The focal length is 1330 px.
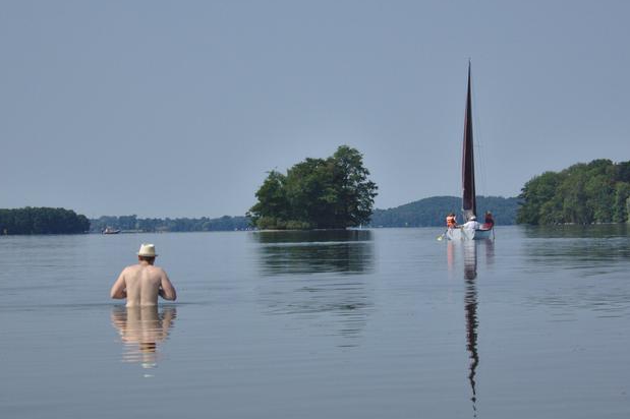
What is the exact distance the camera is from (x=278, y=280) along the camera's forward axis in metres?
42.3

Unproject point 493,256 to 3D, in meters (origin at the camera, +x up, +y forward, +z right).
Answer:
(-2.27, 63.38, 8.53)

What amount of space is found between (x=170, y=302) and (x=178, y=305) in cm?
88

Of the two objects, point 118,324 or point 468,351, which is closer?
point 468,351

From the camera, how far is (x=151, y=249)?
2320 cm

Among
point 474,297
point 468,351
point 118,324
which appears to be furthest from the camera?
point 474,297

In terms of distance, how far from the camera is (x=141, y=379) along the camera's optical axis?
15.8m

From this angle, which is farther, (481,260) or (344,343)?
(481,260)

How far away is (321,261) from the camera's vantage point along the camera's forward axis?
60.1 metres

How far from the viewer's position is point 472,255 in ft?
214

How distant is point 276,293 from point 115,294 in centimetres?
1073

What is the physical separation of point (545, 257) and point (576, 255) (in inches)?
77.5

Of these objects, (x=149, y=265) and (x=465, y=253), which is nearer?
(x=149, y=265)

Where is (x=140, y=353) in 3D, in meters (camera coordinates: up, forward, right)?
(-2.06, 19.01, -2.48)

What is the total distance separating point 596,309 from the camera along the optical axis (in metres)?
26.1

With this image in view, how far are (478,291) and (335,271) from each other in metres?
15.8

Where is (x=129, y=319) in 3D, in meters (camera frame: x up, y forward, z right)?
(-2.08, 25.07, -3.49)

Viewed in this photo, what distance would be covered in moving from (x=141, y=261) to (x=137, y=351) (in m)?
5.33

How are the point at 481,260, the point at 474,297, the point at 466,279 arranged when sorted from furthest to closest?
the point at 481,260 > the point at 466,279 > the point at 474,297

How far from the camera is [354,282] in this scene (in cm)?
4003

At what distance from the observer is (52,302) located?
32.6 meters

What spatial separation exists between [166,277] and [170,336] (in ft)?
9.89

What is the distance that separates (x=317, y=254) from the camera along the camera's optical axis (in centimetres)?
7288
